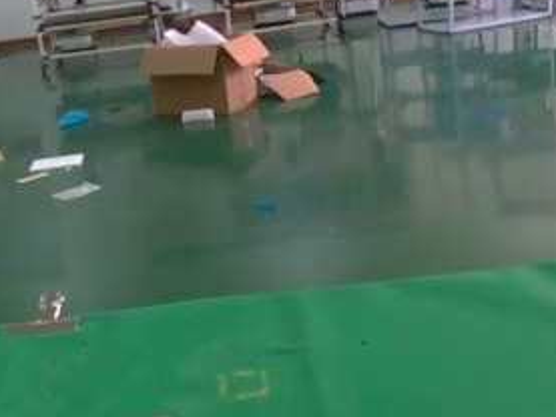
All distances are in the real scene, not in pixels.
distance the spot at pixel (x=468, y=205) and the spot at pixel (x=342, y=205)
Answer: 0.48 meters
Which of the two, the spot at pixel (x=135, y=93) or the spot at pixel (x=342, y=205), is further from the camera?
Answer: the spot at pixel (x=135, y=93)
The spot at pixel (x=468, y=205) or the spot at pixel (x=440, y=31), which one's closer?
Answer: the spot at pixel (x=468, y=205)
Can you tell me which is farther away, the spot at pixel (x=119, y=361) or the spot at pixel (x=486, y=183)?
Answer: the spot at pixel (x=486, y=183)
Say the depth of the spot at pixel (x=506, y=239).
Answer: 2.78 meters
